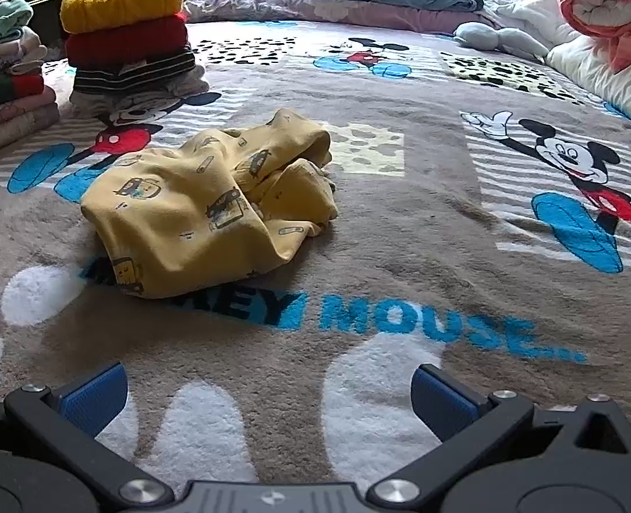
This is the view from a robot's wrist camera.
Q: Which is at a greater distance from the camera, pixel (517, 206) or pixel (607, 416)?
A) pixel (607, 416) B) pixel (517, 206)
A: B) pixel (517, 206)
Q: How much farther into the scene does pixel (602, 240) lie than pixel (148, 349)?
A) 3.0cm B) 9.6cm C) 17.1cm D) 5.4cm
A: B) 9.6cm
Q: Are the camera and pixel (38, 203) separated by more than 60cm?
A) Yes B) No
A: B) No
Q: Is distance camera to pixel (497, 366) smaller than 10cm?
A) Yes B) No
A: B) No
Q: Q: distance between pixel (517, 206) and pixel (38, 203)?
A) 98.1cm B) 208.1cm C) 21.8cm D) 46.2cm
A: D) 46.2cm
Q: Checking: how far is pixel (563, 181) from my camera right now?
A) 42.8cm B) 27.0cm
A: A) 42.8cm
Q: need distance pixel (148, 349) to pixel (607, 416)
A) 40.5cm B) 8.4cm C) 14.2cm D) 24.0cm
A: D) 24.0cm
Q: Any idea how far pixel (563, 181) is from pixel (602, 240)?
A) 4.8cm B) 7.3cm C) 10.9cm
A: C) 10.9cm
